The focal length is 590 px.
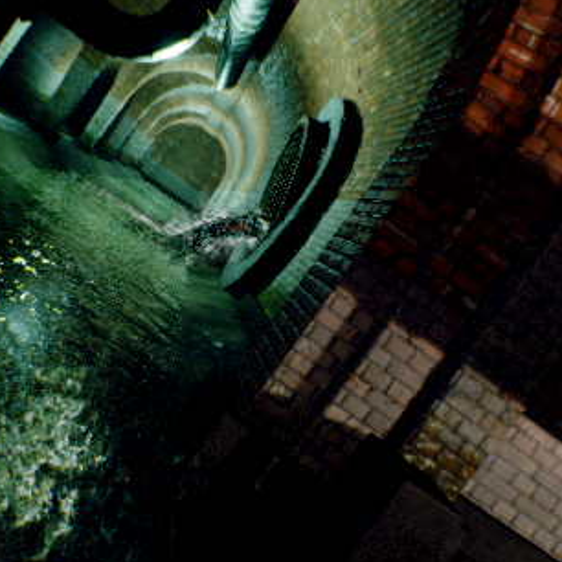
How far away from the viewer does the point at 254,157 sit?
20.5m

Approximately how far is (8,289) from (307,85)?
8.43m

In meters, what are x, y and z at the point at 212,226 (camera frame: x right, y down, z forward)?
(-2.65, -2.05, 21.72)

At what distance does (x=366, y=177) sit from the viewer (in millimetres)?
6675

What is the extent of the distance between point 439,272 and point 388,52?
4.87 metres

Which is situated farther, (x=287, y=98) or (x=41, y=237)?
(x=287, y=98)

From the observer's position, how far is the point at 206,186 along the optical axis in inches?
1461

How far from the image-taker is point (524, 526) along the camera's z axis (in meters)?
3.46

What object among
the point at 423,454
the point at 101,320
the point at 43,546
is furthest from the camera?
the point at 101,320

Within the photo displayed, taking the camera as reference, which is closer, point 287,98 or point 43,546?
point 43,546

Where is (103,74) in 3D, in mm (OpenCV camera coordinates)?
(-10319, -11947, 32872)

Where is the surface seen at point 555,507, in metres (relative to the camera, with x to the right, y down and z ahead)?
(1.53, 1.27, 3.47)

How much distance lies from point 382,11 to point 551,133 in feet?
15.3

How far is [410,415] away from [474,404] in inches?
12.7

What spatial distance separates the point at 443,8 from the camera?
555 cm

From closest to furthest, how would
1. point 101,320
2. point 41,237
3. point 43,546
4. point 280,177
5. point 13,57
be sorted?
point 43,546
point 101,320
point 41,237
point 280,177
point 13,57

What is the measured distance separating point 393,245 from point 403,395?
78 centimetres

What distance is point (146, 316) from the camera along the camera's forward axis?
5672 millimetres

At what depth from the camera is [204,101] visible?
2510 cm

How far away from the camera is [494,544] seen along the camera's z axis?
3.33 m

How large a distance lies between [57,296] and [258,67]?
11.1 m

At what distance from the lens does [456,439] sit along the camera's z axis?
3.10 meters

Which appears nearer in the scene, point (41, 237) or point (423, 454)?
point (423, 454)
